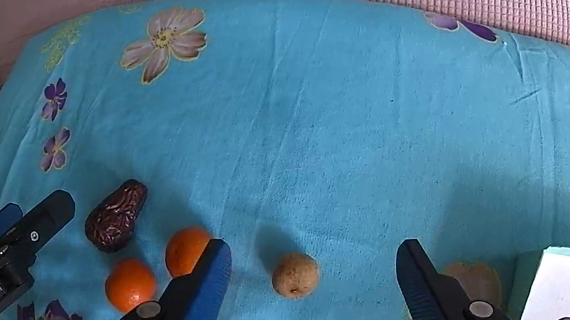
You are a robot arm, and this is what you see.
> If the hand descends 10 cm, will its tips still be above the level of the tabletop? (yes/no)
no
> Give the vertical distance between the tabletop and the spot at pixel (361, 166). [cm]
0.0 cm
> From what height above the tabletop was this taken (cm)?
18.7 cm
